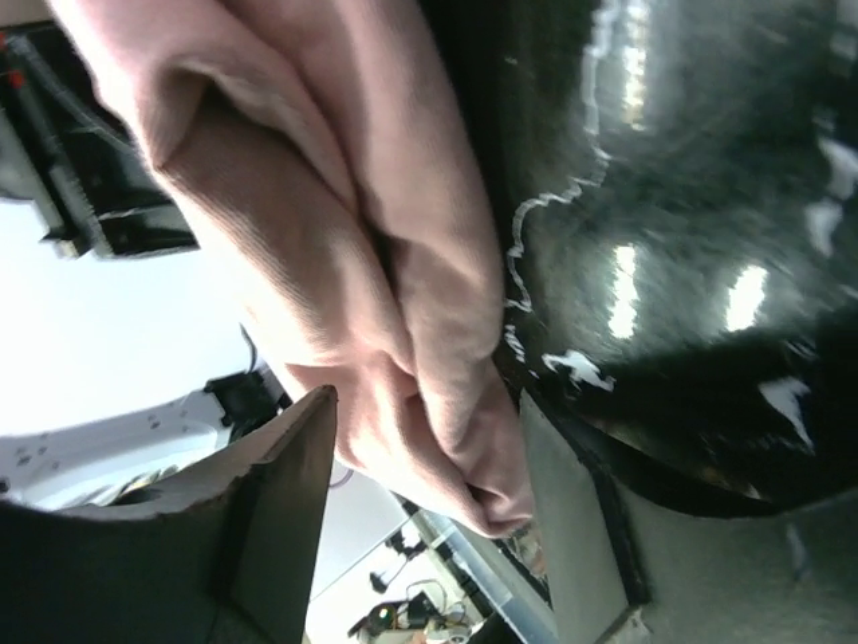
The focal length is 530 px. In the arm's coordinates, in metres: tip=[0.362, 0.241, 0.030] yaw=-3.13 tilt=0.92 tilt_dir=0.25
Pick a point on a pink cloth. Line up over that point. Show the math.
Pink cloth: pixel (299, 128)
Going straight down, the gripper lands at: (428, 396)
Offset right in the image ≈ -0.029 m
Offset up in the image ≈ 0.076 m
Image right, in the arm's axes = (cos(yaw), sin(yaw)) = (cos(-3.13), sin(-3.13)) = (-1.000, -0.012)
Image up, in the arm's axes = (-sin(yaw), cos(yaw)) = (0.012, -1.000)
Move = offset right × image right + offset up × image up = -0.029 × (-1.000, -0.012) + 0.076 × (0.012, -1.000) = (0.030, -0.076) m
Target = tip + move = (0.362, 0.241) + (0.030, -0.076) = (0.392, 0.165) m
Length of the move = √(0.030² + (-0.076)²) = 0.082 m
Lined up to begin with (within 0.02 m)? 0.082 ≥ 0.02, so no
